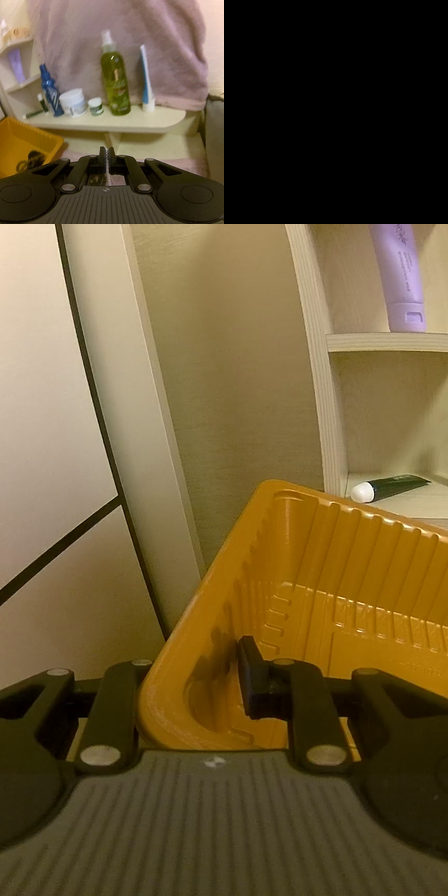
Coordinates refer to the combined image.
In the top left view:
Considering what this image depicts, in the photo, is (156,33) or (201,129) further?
(201,129)

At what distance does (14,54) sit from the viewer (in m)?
0.229

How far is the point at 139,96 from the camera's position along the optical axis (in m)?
0.257

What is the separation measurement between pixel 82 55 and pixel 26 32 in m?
0.215

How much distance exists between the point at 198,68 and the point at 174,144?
18.8 centimetres

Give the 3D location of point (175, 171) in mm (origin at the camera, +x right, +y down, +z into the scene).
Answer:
(48, 43, 67)

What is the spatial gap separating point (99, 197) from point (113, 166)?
0.044m

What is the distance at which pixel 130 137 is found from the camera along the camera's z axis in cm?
31.6

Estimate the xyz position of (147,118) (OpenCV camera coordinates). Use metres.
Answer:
(0.067, 0.013, 0.214)

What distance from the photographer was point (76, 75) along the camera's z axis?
0.274 m

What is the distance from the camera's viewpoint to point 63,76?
278 mm

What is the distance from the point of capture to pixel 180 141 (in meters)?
0.252

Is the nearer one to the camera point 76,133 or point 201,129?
point 201,129

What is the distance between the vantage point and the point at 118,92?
0.760 ft

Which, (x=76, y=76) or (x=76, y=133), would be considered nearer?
(x=76, y=76)

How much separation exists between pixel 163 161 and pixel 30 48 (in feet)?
1.561

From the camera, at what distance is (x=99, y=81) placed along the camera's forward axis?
0.271 m
